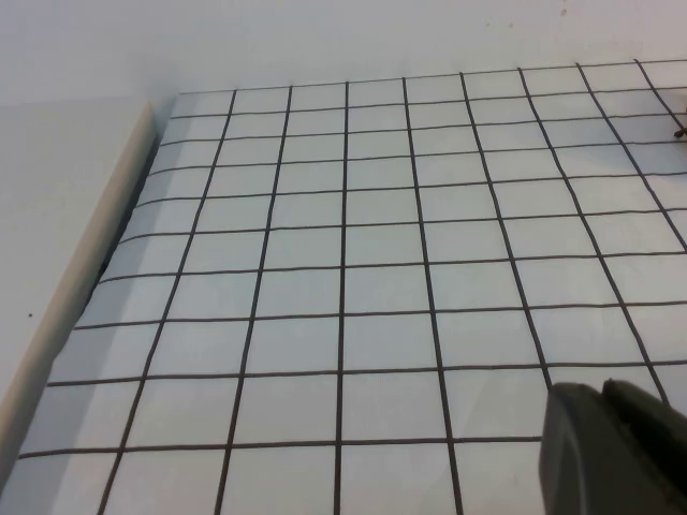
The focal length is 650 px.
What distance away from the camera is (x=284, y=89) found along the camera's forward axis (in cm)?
57.6

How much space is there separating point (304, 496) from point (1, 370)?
17.9cm

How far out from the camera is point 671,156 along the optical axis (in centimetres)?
45.6

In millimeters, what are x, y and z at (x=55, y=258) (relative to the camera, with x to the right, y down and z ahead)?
(-183, -4, 414)

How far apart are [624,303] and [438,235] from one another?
11.3 cm

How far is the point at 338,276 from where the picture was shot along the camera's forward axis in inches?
15.13

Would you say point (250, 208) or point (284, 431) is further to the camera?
point (250, 208)

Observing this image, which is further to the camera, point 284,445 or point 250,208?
point 250,208

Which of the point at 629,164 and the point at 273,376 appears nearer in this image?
the point at 273,376

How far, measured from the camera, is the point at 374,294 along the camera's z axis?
371 mm

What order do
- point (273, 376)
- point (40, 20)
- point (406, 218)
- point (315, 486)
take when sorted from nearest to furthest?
point (315, 486), point (273, 376), point (406, 218), point (40, 20)

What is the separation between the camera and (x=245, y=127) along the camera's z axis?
0.53 m

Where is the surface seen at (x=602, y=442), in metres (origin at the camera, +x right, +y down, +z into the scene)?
(0.035, 0.025, 0.091)

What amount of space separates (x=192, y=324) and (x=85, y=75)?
0.32m

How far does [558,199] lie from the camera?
42.7 cm

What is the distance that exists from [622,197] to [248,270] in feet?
0.80

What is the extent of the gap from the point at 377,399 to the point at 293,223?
0.15 meters

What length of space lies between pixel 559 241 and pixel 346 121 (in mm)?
209

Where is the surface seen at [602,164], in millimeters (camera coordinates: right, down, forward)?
(177, -69, 454)

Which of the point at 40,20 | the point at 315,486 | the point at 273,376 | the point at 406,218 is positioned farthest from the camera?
the point at 40,20

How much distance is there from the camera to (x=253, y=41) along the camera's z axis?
1.828 ft

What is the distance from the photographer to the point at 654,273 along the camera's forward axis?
369 mm

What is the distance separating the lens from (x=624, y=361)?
0.32 meters
